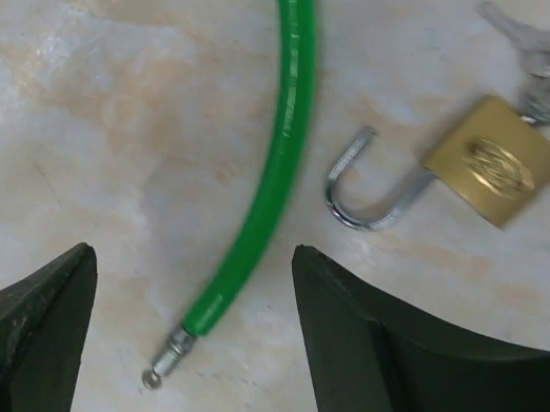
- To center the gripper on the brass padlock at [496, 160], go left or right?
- In the photo, the brass padlock at [496, 160] is found to the right of the gripper.
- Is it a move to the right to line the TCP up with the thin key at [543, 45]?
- yes
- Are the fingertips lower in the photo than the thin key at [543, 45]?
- Yes.
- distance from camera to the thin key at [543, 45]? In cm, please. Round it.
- From the lens, the thin key at [543, 45] is about 15 cm away.
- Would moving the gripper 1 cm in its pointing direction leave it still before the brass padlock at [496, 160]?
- yes
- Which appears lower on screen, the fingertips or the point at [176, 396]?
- In the shot, the point at [176, 396] appears lower than the fingertips.
